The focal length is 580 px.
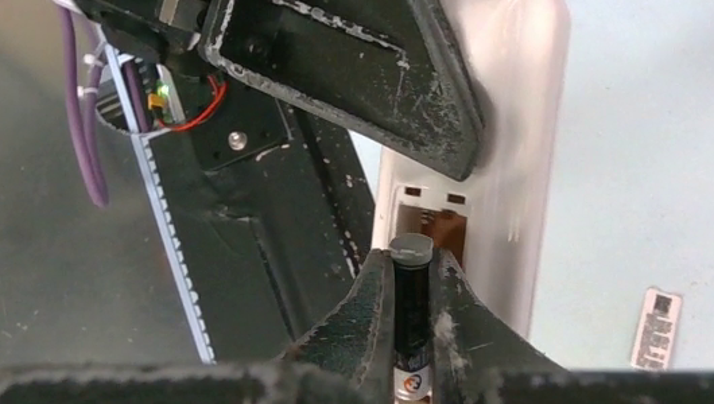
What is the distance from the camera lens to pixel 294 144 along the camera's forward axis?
17.78 inches

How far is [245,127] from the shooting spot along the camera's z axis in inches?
17.89

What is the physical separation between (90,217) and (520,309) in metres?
0.42

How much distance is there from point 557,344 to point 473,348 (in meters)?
0.34

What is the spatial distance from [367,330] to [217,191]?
382 mm

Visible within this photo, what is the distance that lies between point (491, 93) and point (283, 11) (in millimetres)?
65

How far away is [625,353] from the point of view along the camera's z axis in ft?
1.25

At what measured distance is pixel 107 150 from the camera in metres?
0.48

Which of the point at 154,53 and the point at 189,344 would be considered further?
the point at 189,344

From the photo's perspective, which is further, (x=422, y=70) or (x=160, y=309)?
(x=160, y=309)

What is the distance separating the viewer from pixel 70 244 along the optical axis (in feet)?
1.56

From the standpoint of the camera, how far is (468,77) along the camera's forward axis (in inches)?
5.43

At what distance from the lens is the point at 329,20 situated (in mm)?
150

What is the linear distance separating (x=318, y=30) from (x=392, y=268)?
71mm

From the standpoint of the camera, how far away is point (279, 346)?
42.8 centimetres

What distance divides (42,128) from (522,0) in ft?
1.54

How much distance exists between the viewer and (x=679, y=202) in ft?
1.27

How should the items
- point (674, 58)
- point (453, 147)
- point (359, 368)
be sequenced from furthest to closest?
point (674, 58)
point (453, 147)
point (359, 368)

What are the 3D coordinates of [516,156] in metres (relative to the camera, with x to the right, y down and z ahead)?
(0.038, -0.011, 0.136)

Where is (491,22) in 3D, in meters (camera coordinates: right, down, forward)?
(0.033, -0.044, 0.138)

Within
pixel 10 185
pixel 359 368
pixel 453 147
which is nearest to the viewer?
pixel 359 368

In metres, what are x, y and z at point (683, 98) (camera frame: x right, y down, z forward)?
(0.239, -0.075, 0.400)
